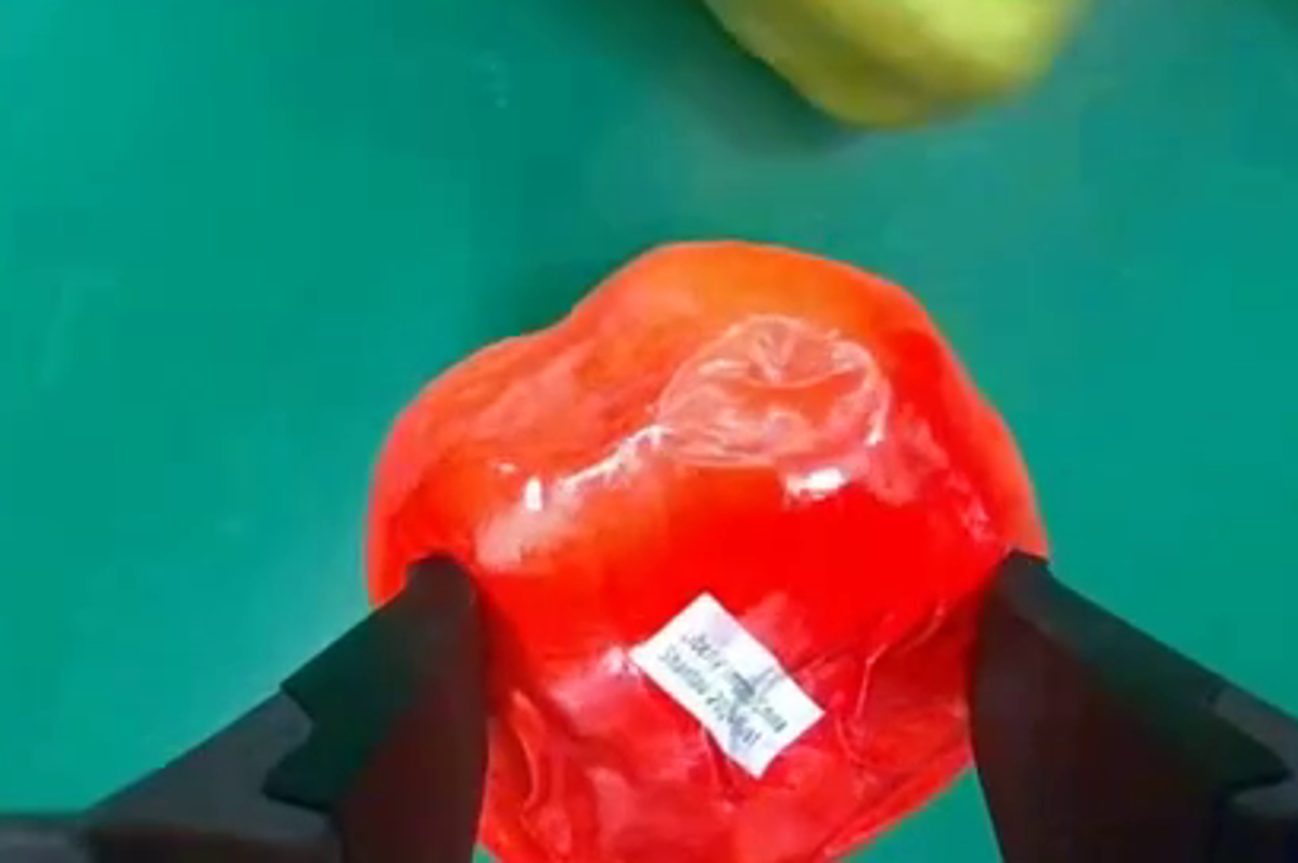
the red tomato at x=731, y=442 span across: 0.058 meters
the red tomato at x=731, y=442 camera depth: 0.095 meters
